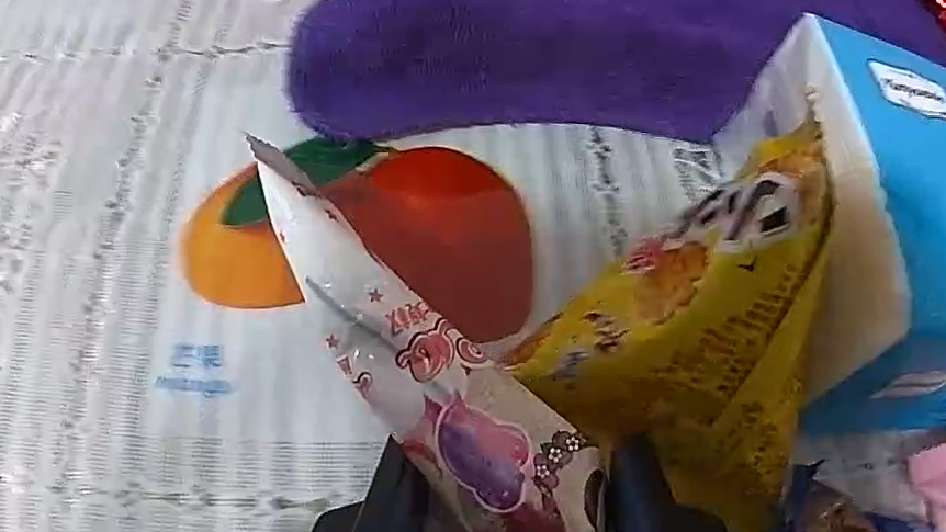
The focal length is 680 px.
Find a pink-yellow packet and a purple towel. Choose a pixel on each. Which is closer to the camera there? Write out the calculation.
Pink-yellow packet: pixel (502, 459), depth ~ 10.2 cm
Purple towel: pixel (531, 13), depth ~ 15.1 cm
Comparison: 10.2 < 15.1
Closer: pink-yellow packet
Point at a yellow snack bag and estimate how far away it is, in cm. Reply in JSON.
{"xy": [684, 344], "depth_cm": 11.7}
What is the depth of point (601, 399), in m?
0.123
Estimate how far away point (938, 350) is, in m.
0.116
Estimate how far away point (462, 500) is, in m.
0.104
